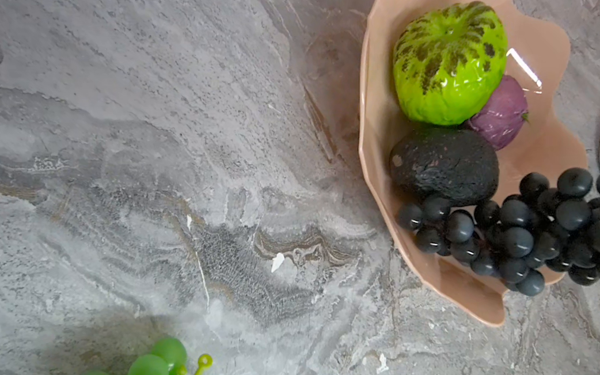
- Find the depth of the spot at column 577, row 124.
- ~496 millimetres
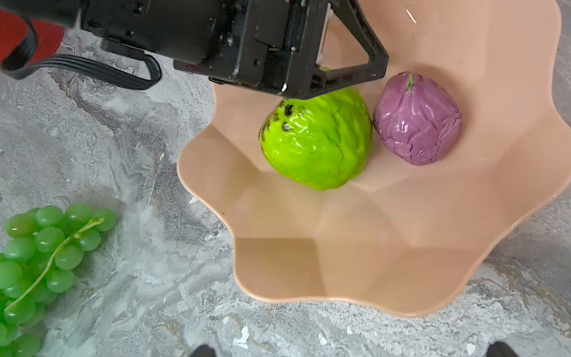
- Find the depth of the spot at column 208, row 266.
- ~306 millimetres
